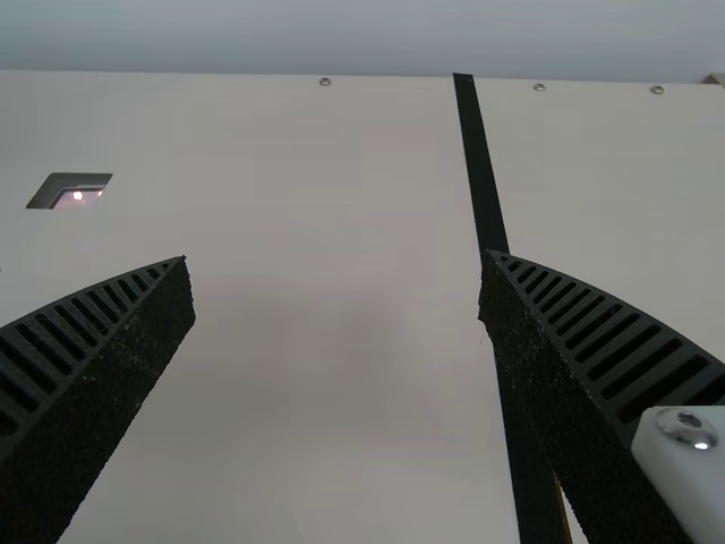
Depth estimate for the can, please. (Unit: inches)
I don't see any can in this image.
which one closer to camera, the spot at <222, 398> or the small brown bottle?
I can't spot any small brown bottle.
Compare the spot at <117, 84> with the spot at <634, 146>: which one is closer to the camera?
Comparing how far the spot at <117, 84> and the spot at <634, 146> are from the camera, the nearer is the spot at <634, 146>.
